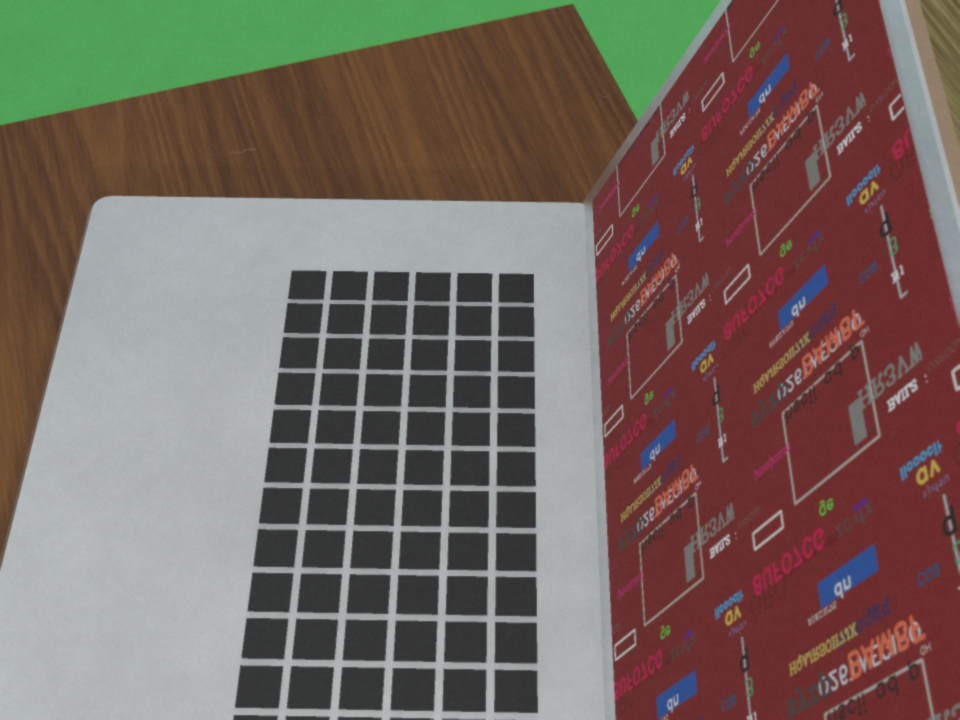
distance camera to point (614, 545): 19.6 inches
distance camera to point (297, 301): 23.0 inches
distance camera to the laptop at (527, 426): 21.4 inches
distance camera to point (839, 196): 15.8 inches
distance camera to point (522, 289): 23.1 inches
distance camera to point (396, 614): 19.5 inches
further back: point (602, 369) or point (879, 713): point (602, 369)
